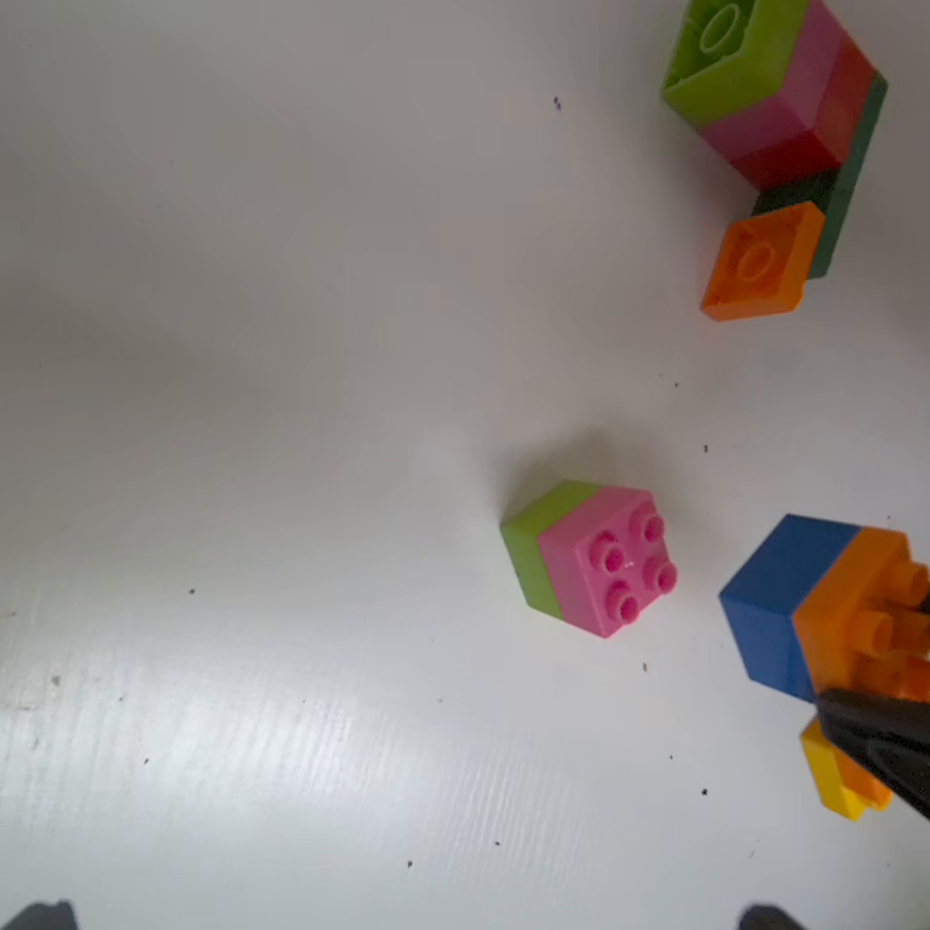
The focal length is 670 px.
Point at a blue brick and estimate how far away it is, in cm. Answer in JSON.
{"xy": [790, 560], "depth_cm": 18.8}
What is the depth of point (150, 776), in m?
0.183
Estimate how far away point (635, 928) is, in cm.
28.8
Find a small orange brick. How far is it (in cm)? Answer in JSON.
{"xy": [763, 261], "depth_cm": 23.1}
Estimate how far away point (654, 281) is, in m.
0.232
